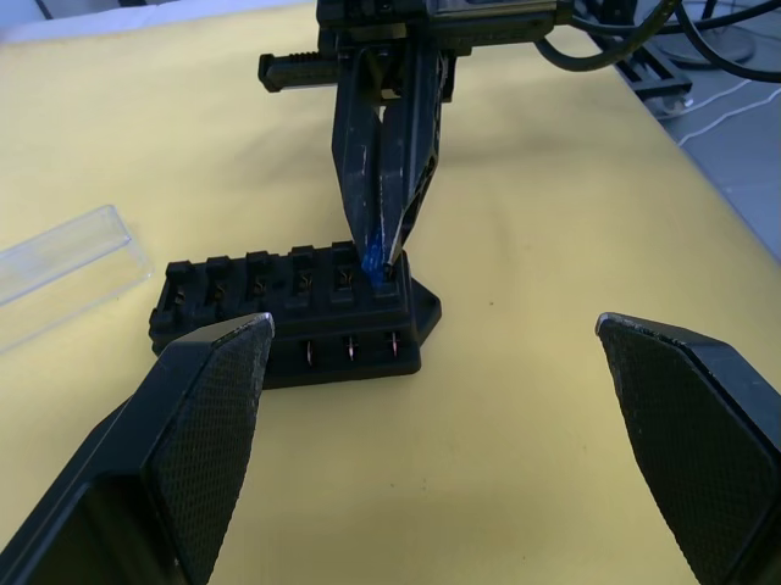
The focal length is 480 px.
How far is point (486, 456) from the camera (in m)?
0.143
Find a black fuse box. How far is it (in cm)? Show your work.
Pixel: (343, 328)
Edge pixels: (288, 254), (301, 384)
Span in pixels = √((301 - 288)² + (384 - 254)²) = 131 px
Physical span ≈ 4.4 cm
Distance = focal length × physical span / span in pixels = 480 × 4.4 / 131 = 16.1 cm
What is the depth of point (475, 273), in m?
0.191
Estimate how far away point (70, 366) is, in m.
0.187
